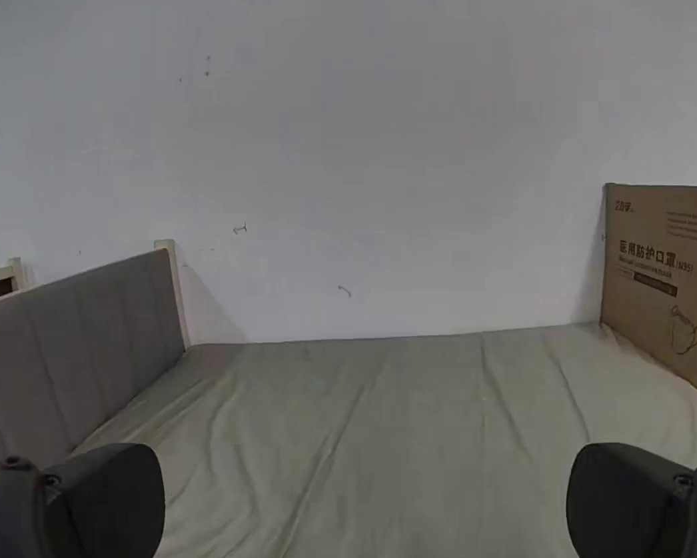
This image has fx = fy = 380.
(1) Say which is nearer to the lens: the surface at (x=206, y=441) or the surface at (x=422, y=16).
1) the surface at (x=422, y=16)
2) the surface at (x=206, y=441)
Solution: 2)
(2) Find the distance between the surface at (x=429, y=63) and the surface at (x=422, y=16).
1) 6.7 inches
2) 2.5 inches
3) 4.1 inches
4) 11.0 inches
Solution: 1)
(3) What's the camera depth reading for the surface at (x=580, y=385)?
1) 30.8 inches
2) 59.3 inches
Solution: 1)
